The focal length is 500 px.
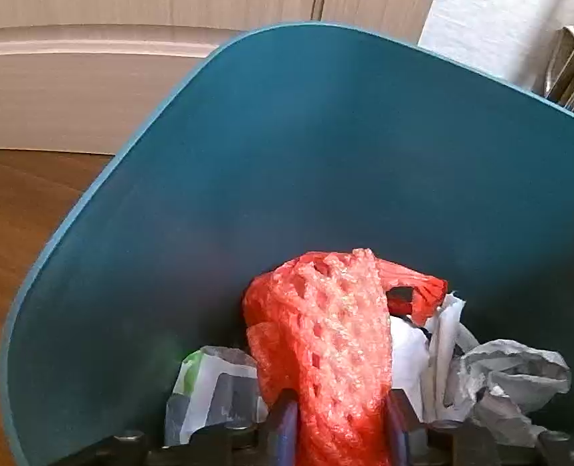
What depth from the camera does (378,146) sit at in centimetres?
26.1

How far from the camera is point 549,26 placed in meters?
0.57

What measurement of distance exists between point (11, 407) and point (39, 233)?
2.092ft

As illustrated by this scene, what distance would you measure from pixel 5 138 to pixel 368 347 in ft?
2.60

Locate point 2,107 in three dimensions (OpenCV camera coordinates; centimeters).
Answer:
(-44.5, -20.2, 67.2)

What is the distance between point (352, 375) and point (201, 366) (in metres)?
0.17

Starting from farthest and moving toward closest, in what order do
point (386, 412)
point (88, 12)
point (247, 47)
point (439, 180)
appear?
point (88, 12)
point (439, 180)
point (247, 47)
point (386, 412)

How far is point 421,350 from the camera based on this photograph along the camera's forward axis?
278mm

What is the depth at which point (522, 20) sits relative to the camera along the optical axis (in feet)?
1.91

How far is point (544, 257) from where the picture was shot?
0.26 meters

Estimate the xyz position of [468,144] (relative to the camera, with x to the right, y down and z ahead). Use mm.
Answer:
(91, -47, 240)

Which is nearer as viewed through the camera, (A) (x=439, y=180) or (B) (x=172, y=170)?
(B) (x=172, y=170)

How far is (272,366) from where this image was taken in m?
0.14

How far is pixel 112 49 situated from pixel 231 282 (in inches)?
17.37

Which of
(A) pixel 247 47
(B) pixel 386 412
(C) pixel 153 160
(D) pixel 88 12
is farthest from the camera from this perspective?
(D) pixel 88 12

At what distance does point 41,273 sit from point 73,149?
69.4 cm

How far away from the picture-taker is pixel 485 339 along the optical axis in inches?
12.25

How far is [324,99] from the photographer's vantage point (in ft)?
0.81

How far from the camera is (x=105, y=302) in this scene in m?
0.17

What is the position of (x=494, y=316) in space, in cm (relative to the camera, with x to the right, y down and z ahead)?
(13.2, 5.3, 30.0)

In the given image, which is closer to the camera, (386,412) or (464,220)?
(386,412)

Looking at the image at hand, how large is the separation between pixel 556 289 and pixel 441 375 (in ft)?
0.28

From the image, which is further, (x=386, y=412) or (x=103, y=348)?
(x=103, y=348)
